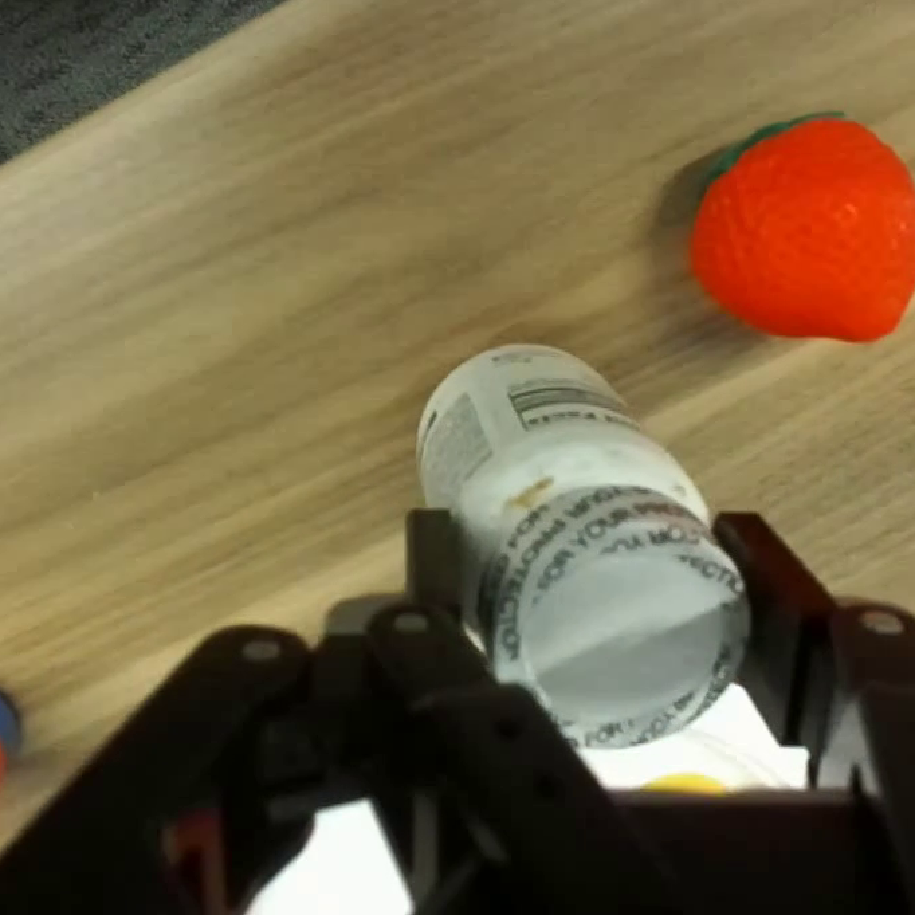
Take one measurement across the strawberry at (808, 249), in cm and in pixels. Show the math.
True size ~ 4.7 cm
Endpoints: (752, 134), (854, 343)
Size in the image = sqrt((854 - 752)**2 + (343 - 134)**2) = 233 px
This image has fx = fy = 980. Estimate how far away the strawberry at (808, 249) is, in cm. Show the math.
Distance = focal length * true size / size in the image = 980 * 4.7 / 233 = 19.8 cm
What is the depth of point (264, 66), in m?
0.20
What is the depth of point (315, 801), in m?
0.12
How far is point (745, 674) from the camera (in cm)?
15.2
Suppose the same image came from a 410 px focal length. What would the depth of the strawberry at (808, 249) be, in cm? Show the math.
Distance = focal length * true size / size in the image = 410 * 4.7 / 233 = 8.3 cm
